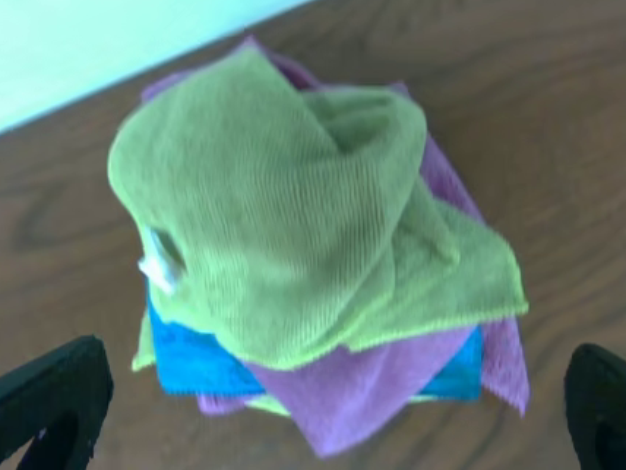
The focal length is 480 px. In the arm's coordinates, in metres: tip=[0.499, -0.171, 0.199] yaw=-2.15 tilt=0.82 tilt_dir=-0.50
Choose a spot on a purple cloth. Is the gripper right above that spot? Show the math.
Purple cloth: at (360, 382)
Spot straight below the gripper: (361, 390)
Offset right in the image ≈ -0.001 m
Offset up in the image ≈ 0.003 m
Image right, in the arm's axes = (cos(yaw), sin(yaw)) = (cos(-2.15), sin(-2.15)) = (-0.547, -0.837)
Image up, in the arm's axes = (-sin(yaw), cos(yaw)) = (0.837, -0.547)
Move = offset right · image right + offset up · image up = -0.001 · (-0.547, -0.837) + 0.003 · (0.837, -0.547) = (0.003, -0.001) m
New position = tip + move = (0.499, -0.171) + (0.003, -0.001) = (0.502, -0.172) m
Length of the move = √(0.003² + (-0.001)²) = 0.003 m
Lined up (within 0.02 m)? 0.003 < 0.02, so yes
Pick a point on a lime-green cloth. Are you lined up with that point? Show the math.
Lime-green cloth: at (294, 207)
Spot straight below the gripper: (361, 390)
Offset right in the image ≈ -0.023 m
Offset up in the image ≈ 0.068 m
Image right, in the arm's axes = (cos(yaw), sin(yaw)) = (cos(-2.15), sin(-2.15)) = (-0.547, -0.837)
Image up, in the arm's axes = (-sin(yaw), cos(yaw)) = (0.837, -0.547)
Move = offset right · image right + offset up · image up = -0.023 · (-0.547, -0.837) + 0.068 · (0.837, -0.547) = (0.069, -0.018) m
New position = tip + move = (0.499, -0.171) + (0.069, -0.018) = (0.568, -0.189) m
Length of the move = √(0.069² + (-0.018)²) = 0.071 m
Lined up (within 0.02 m)? 0.071 ≥ 0.02, so no
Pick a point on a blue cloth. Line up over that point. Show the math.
Blue cloth: at (195, 360)
Spot straight below the gripper: (361, 390)
Offset right in the image ≈ -0.093 m
Offset up in the image ≈ 0.014 m
Image right, in the arm's axes = (cos(yaw), sin(yaw)) = (cos(-2.15), sin(-2.15)) = (-0.547, -0.837)
Image up, in the arm's axes = (-sin(yaw), cos(yaw)) = (0.837, -0.547)
Move = offset right · image right + offset up · image up = -0.093 · (-0.547, -0.837) + 0.014 · (0.837, -0.547) = (0.063, 0.070) m
New position = tip + move = (0.499, -0.171) + (0.063, 0.070) = (0.562, -0.101) m
Length of the move = √(0.063² + 0.070²) = 0.094 m
Lined up before moving (within 0.02 m)? 0.094 ≥ 0.02, so no
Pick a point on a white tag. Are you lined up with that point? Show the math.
White tag: at (158, 258)
Spot straight below the gripper: (361, 390)
Offset right in the image ≈ -0.098 m
Offset up in the image ≈ 0.060 m
Image right, in the arm's axes = (cos(yaw), sin(yaw)) = (cos(-2.15), sin(-2.15)) = (-0.547, -0.837)
Image up, in the arm's axes = (-sin(yaw), cos(yaw)) = (0.837, -0.547)
Move = offset right · image right + offset up · image up = -0.098 · (-0.547, -0.837) + 0.060 · (0.837, -0.547) = (0.104, 0.049) m
New position = tip + move = (0.499, -0.171) + (0.104, 0.049) = (0.603, -0.122) m
Length of the move = √(0.104² + 0.049²) = 0.115 m
Lined up (within 0.02 m)? 0.115 ≥ 0.02, so no
